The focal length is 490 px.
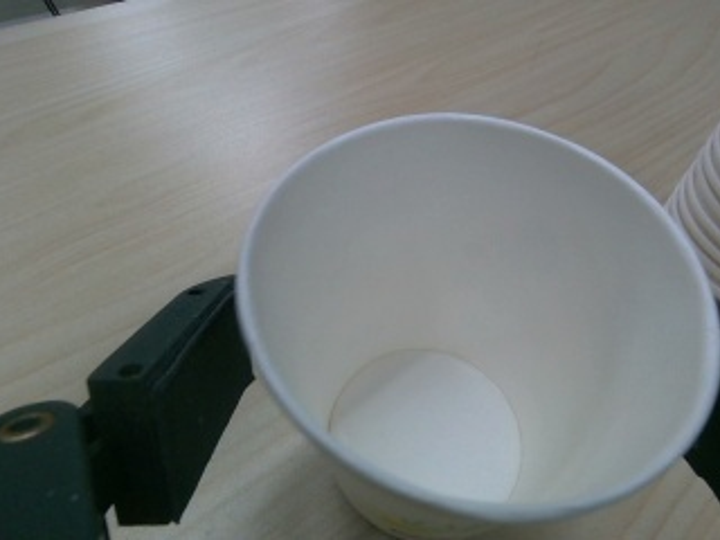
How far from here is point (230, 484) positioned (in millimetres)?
131

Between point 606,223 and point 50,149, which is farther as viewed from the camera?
point 50,149

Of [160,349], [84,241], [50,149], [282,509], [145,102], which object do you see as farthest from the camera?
[145,102]

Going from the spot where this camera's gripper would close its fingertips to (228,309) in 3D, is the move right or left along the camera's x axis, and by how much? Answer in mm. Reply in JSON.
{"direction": "left", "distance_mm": 39}

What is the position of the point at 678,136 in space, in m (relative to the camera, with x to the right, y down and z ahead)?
(0.157, -0.066, 0.231)

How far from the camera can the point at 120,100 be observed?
0.243 meters

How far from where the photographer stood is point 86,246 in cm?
18.3

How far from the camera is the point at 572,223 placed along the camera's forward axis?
3.51 inches

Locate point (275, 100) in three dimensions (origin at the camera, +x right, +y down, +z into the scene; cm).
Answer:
(-4.1, -8.4, 24.4)

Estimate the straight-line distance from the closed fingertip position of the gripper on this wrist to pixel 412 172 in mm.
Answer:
33

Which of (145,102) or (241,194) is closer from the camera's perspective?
(241,194)

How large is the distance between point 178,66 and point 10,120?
0.269ft

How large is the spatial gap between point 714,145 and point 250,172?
0.169 metres

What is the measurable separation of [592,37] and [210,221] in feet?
0.854

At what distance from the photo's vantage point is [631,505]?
12.6 centimetres

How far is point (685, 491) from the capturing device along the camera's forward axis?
12.8 cm

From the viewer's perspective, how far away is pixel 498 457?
0.389ft

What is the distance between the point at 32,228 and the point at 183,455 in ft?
0.516

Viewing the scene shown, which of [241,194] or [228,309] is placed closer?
[228,309]

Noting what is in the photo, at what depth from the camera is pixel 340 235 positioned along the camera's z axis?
0.095 m

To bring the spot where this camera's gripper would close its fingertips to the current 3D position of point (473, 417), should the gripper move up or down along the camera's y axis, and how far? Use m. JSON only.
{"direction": "down", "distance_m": 0.032}

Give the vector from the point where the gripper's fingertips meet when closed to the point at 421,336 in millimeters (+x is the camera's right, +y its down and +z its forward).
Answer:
(2, 11, 26)

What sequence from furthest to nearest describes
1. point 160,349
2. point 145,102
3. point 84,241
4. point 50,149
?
point 145,102 > point 50,149 > point 84,241 > point 160,349

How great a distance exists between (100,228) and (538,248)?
16.3 centimetres

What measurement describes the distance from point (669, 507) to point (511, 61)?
23.5 centimetres

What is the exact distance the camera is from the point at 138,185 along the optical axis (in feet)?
0.668

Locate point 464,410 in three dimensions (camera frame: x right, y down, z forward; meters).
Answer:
(0.028, 0.038, 0.130)
